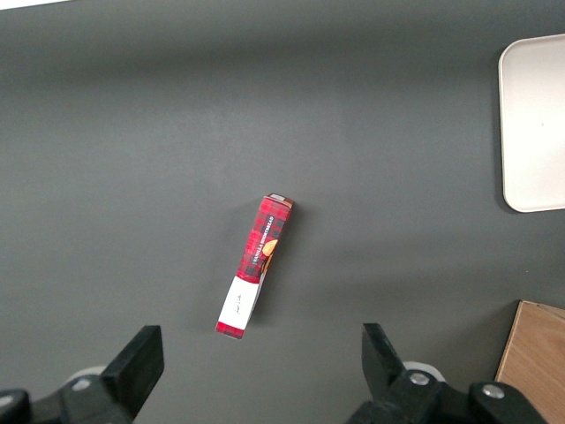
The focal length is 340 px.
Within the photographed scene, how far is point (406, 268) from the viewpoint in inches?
22.54

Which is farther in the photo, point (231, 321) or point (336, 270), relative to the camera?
point (336, 270)

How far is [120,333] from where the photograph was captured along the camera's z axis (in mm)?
609

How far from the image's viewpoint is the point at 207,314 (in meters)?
0.597

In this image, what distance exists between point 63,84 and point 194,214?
0.989 feet

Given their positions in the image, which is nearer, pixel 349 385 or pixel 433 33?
pixel 433 33

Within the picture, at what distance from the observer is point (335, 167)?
22.00 inches

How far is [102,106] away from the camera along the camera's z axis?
562 mm

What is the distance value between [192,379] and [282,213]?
359 millimetres

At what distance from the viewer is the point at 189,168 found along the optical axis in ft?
1.863

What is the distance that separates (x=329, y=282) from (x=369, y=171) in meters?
0.196

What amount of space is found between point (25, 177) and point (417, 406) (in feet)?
2.284

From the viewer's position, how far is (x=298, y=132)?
1.820ft

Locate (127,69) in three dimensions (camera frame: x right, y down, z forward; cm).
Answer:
(-25.6, -23.9, 55.3)

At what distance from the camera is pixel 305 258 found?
0.577 metres

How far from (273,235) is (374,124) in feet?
0.799

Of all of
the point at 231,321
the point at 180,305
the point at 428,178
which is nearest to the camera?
the point at 231,321

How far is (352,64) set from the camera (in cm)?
53.9

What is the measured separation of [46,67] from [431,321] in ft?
2.516

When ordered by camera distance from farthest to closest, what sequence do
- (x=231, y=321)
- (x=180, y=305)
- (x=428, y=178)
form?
1. (x=180, y=305)
2. (x=428, y=178)
3. (x=231, y=321)

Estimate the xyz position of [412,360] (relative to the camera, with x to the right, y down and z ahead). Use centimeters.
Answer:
(22.5, 25.4, 60.0)

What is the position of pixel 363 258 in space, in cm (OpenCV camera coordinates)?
(13.1, 7.0, 57.4)
